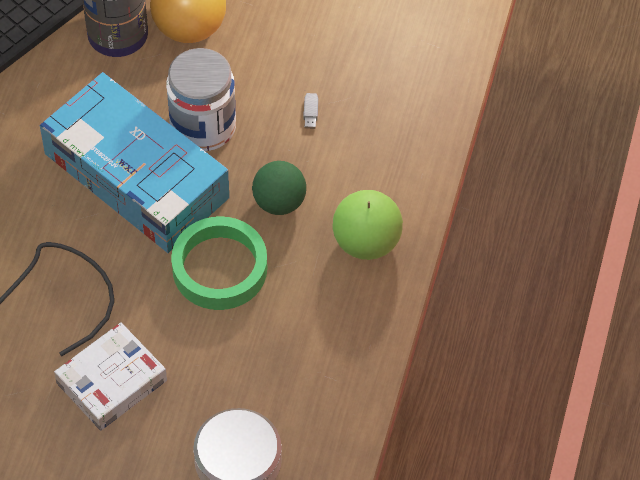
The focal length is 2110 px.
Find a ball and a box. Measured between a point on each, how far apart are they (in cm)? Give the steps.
Ball: at (279, 187), depth ≈ 217.4 cm
Box: at (110, 376), depth ≈ 208.7 cm
Offset in the image plane ≈ 25.1 cm
Depth offset = 217.4 - 208.7 = 8.7 cm
Total distance = √(offset in the image plane² + depth offset²) = √(25.1² + 8.7²) = 26.6 cm
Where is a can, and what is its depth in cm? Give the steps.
Pixel: (237, 447)
Opposite edges: (194, 444), (280, 444)
Apparent size = 280 - 194 = 86 px
True size ≈ 8.3 cm
Depth = focal length · true size / apparent size = 2110 · 8.3 / 86 = 203.6 cm
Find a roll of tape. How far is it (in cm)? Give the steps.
Pixel: (219, 231)
Opposite edges: (172, 263), (266, 263)
Apparent size = 266 - 172 = 94 px
True size ≈ 9.6 cm
Depth = focal length · true size / apparent size = 2110 · 9.6 / 94 = 215.5 cm
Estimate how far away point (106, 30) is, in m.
2.28
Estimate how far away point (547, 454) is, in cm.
278.0
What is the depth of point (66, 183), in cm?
223.7
